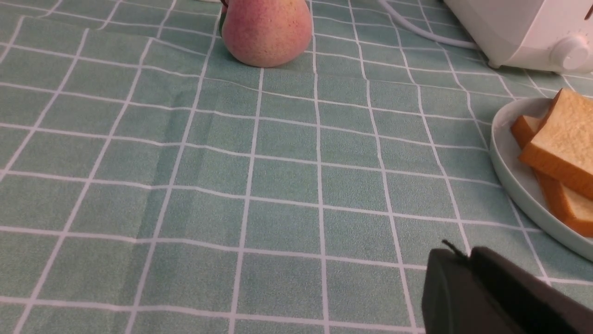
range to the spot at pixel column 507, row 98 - 41.4 centimeters.
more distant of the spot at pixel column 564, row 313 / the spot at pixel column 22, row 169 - The spot at pixel column 22, row 169.
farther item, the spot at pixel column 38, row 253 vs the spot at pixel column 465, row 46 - The spot at pixel column 465, row 46.
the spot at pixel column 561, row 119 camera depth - 33.1 centimeters.
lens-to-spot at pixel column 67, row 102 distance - 28.8 centimeters.
